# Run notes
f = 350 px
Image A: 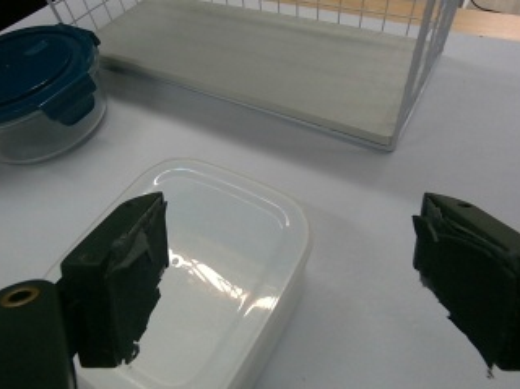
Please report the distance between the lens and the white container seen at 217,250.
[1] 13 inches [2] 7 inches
2
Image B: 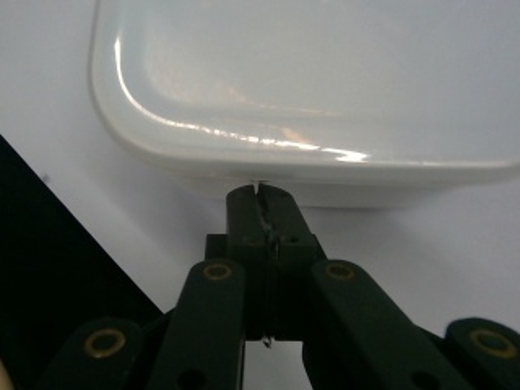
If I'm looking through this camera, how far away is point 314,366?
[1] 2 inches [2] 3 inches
2
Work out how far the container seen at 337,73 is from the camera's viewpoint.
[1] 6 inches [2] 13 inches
1
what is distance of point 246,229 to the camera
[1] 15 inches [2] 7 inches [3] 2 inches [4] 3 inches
4
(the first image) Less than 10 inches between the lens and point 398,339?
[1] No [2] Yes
2
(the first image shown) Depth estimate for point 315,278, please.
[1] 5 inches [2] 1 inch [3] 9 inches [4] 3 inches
3
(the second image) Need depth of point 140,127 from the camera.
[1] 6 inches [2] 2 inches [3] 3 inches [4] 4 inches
1
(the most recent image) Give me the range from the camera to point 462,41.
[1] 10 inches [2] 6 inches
2
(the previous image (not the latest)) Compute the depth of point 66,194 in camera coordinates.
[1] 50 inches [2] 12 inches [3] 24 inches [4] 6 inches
2
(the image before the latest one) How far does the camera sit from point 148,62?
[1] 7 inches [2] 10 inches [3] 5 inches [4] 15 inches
4
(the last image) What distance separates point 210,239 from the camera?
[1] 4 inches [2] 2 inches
1
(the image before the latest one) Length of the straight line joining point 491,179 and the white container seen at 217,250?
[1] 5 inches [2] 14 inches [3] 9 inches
3
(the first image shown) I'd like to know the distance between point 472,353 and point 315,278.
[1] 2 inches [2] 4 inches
2
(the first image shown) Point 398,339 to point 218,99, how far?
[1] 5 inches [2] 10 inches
2
